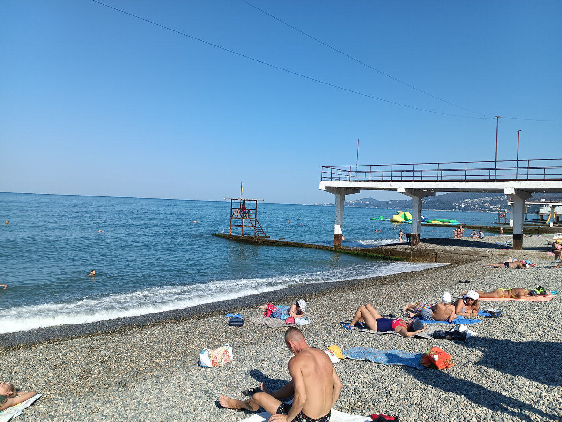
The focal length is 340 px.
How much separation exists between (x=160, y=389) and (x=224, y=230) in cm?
4286

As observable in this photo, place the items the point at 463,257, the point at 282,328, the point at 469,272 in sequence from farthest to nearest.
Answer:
1. the point at 463,257
2. the point at 469,272
3. the point at 282,328

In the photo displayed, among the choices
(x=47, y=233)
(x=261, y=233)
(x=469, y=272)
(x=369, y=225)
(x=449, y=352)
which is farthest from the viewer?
(x=369, y=225)

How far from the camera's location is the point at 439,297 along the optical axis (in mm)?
12898

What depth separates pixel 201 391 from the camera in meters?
5.88

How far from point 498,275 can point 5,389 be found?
18355 millimetres

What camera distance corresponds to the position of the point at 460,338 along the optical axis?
25.6 ft

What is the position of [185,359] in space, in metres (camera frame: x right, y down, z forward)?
(-2.11, 3.26, 7.49)

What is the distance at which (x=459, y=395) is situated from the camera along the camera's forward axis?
5195 millimetres

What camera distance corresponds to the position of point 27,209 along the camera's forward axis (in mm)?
73000

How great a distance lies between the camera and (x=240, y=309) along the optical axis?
12.0 metres

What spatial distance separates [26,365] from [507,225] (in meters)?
75.6

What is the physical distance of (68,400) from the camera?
5.88 metres

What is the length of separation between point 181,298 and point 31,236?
2730 centimetres

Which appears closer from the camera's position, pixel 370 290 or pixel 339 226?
pixel 370 290

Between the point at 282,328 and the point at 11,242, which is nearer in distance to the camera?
the point at 282,328

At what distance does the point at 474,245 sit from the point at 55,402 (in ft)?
98.3

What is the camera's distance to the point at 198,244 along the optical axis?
32.1 m

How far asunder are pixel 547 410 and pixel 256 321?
703 centimetres

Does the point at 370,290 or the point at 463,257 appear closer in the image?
the point at 370,290

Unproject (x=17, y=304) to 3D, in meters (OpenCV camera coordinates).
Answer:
(-9.74, 3.45, 12.56)

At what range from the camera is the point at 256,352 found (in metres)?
7.70

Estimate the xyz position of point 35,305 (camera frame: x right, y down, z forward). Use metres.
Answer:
(-9.03, 3.46, 12.53)
